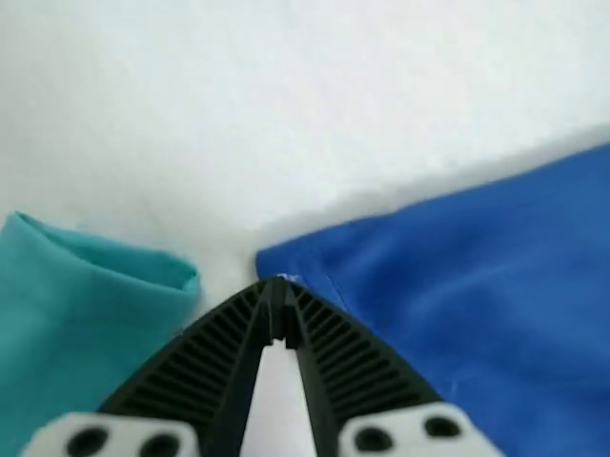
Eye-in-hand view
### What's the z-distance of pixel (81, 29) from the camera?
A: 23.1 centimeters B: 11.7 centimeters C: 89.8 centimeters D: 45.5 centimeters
B: 11.7 centimeters

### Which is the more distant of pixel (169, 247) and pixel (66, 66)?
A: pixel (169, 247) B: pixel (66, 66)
A: pixel (169, 247)

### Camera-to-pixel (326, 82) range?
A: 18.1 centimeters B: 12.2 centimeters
B: 12.2 centimeters

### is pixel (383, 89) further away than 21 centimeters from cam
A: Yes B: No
B: No

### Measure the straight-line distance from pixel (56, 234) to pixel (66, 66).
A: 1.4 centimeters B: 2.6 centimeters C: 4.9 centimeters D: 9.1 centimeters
C: 4.9 centimeters

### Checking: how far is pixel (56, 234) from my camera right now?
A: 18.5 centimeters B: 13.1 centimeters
B: 13.1 centimeters

